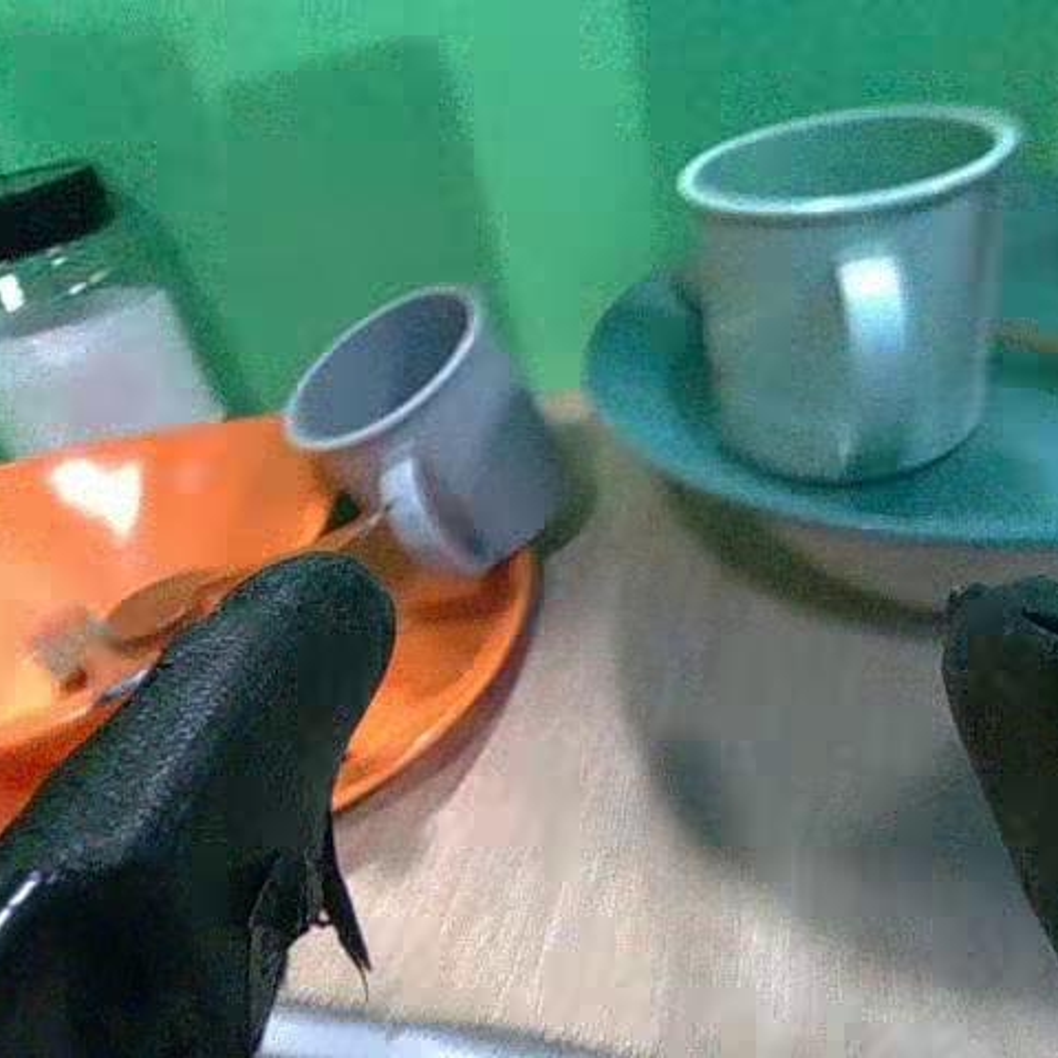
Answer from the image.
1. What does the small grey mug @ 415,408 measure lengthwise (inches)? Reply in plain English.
The length of the small grey mug @ 415,408 is about 4.0in.
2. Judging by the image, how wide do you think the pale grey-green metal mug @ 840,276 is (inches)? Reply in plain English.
Edge to edge, the pale grey-green metal mug @ 840,276 spans 2.9in.
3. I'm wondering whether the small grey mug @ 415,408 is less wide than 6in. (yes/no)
Yes.
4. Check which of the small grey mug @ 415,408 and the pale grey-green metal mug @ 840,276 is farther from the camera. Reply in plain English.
As for the small grey mug @ 415,408 and the pale grey-green metal mug @ 840,276, the farther away is the small grey mug.
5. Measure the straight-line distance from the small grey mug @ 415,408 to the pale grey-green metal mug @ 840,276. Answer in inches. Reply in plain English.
The estimated distance from the pale grey-green metal mug @ 840,276 to the small grey mug @ 415,408 is 5.2in.
